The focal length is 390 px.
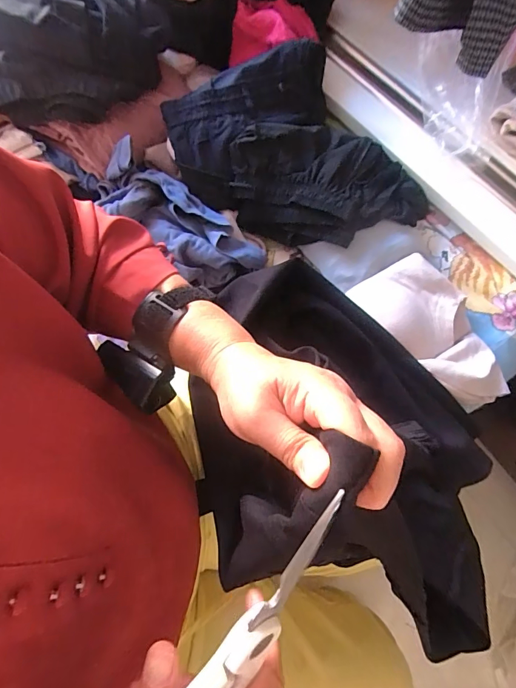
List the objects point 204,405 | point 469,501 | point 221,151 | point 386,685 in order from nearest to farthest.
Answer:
point 204,405 → point 386,685 → point 221,151 → point 469,501

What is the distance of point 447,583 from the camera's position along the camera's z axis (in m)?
0.374

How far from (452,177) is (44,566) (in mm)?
705

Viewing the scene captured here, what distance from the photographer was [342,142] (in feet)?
1.930

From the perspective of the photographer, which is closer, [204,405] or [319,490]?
[319,490]

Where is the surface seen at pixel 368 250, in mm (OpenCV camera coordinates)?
(167, -144, 568)

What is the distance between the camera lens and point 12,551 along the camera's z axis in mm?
206

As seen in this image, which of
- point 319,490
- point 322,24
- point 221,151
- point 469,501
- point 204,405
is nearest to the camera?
point 319,490

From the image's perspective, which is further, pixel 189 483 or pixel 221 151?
pixel 221 151

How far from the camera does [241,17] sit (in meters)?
0.649

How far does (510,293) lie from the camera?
0.586m

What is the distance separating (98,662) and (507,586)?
103.8 cm

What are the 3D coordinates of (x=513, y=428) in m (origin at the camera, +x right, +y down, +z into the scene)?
(0.542, 0.173, 0.818)

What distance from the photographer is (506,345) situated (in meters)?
0.581

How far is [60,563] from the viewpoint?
0.229m

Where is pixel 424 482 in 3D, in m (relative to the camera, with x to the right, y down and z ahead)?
(0.173, 0.140, 0.406)

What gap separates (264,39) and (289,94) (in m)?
0.140

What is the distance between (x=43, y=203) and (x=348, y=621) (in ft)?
1.844

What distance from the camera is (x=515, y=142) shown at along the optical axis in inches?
23.90

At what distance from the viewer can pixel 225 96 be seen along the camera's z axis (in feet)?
1.996

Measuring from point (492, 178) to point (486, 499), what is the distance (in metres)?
0.772

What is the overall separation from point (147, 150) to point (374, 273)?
436 mm
